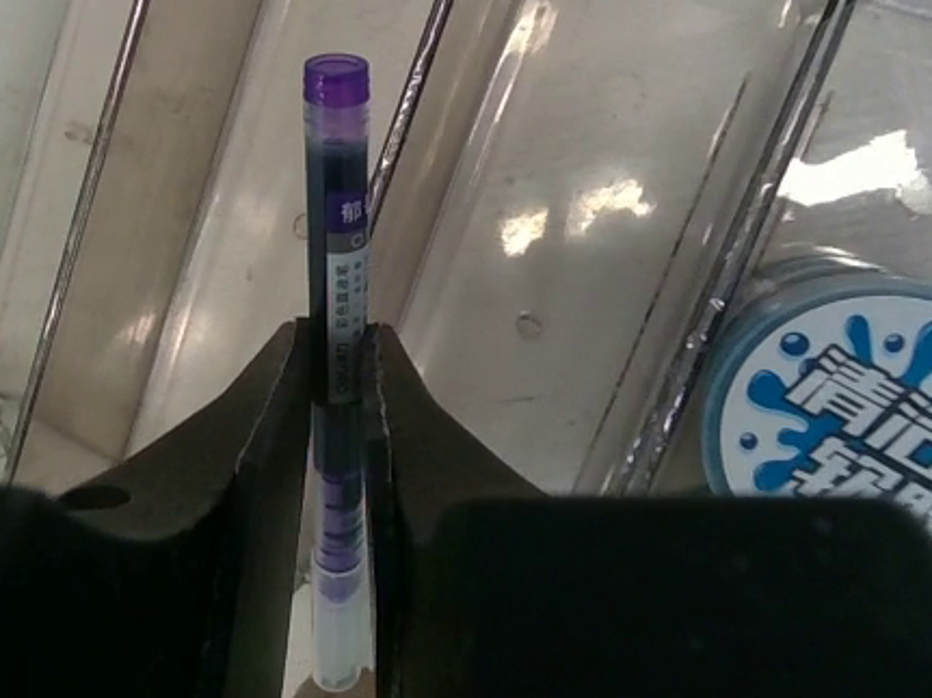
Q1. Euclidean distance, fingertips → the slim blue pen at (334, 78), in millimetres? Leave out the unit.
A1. 52

